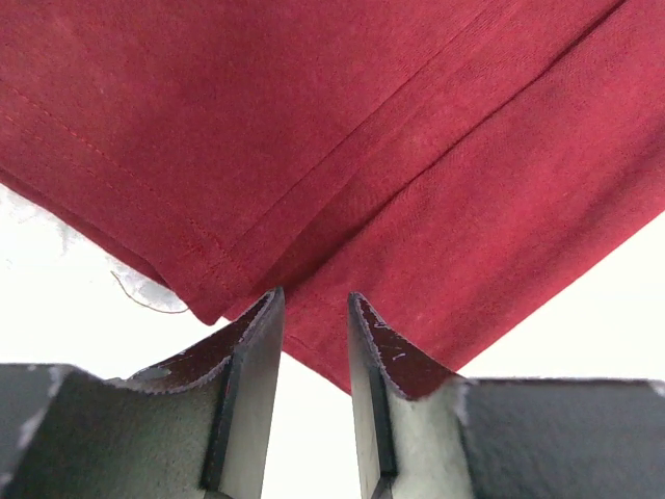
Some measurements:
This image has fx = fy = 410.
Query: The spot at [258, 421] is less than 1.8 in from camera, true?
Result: No
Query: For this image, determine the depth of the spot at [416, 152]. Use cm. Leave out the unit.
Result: 15.2
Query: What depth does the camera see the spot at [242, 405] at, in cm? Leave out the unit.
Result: 7.9
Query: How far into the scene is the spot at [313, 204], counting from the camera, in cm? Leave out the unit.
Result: 14.7
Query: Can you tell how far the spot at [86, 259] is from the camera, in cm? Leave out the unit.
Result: 13.6
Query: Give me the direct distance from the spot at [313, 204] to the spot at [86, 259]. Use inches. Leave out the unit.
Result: 3.1
